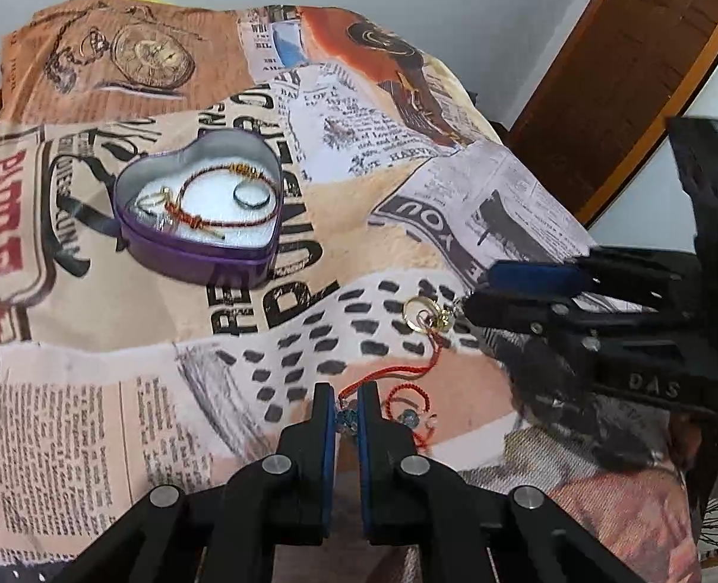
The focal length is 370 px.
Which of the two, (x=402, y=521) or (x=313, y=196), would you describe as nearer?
(x=402, y=521)

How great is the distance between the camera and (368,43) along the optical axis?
56.3cm

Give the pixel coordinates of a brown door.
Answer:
(639,57)

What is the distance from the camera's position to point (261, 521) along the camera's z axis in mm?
60

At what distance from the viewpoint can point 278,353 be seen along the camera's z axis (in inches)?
6.66

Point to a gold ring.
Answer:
(422, 315)

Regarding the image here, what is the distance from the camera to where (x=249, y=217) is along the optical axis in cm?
19.2

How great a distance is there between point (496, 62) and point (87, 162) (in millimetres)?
2083

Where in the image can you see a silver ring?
[251,196]

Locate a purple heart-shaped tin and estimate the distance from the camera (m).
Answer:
(205, 217), 0.183 m

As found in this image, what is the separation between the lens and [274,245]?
0.184 metres

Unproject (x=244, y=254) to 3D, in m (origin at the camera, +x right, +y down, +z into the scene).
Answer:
(-0.056, -0.018, 0.173)

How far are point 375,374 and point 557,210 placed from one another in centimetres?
32.9

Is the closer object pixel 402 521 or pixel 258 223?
pixel 402 521

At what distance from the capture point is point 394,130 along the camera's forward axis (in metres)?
0.303

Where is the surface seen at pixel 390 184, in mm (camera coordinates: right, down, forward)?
(22, -74, 247)

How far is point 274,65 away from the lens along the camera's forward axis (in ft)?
1.658

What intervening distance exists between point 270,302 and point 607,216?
132.7 cm

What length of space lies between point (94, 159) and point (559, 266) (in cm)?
30.1

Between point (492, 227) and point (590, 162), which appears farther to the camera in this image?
point (590, 162)

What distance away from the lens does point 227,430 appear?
0.140 meters
